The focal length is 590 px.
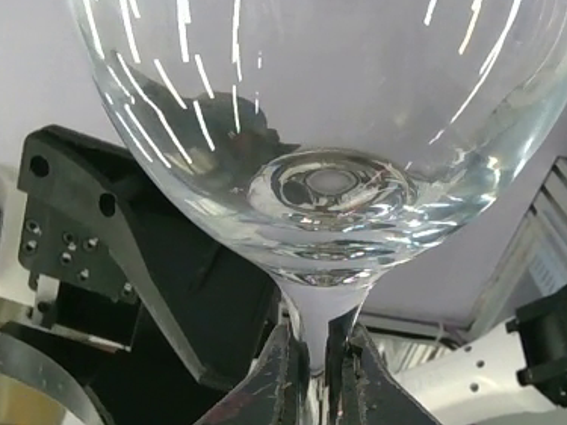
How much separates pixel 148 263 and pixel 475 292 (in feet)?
2.312

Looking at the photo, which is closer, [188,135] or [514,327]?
[188,135]

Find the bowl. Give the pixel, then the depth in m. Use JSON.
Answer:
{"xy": [327, 38], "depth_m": 0.086}

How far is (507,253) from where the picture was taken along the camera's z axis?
764 millimetres

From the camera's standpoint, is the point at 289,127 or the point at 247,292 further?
the point at 247,292

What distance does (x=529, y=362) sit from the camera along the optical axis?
1.395 ft

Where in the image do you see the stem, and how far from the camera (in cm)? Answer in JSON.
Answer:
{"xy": [319, 341], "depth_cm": 12.0}

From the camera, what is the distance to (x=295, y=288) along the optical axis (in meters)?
0.111

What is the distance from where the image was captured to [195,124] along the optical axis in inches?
3.87

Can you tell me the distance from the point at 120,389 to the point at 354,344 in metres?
0.139

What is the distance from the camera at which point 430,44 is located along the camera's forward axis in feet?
0.285

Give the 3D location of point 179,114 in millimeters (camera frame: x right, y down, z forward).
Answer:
(-16, -16, 98)

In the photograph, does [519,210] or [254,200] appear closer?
[254,200]

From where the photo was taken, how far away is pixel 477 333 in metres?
0.805

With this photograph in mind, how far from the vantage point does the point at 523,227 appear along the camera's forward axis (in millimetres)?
739

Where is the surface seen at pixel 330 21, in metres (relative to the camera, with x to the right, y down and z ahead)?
(0.007, -0.027, 0.085)

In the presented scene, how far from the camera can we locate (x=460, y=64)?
3.52 inches

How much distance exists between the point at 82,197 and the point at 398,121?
0.145m
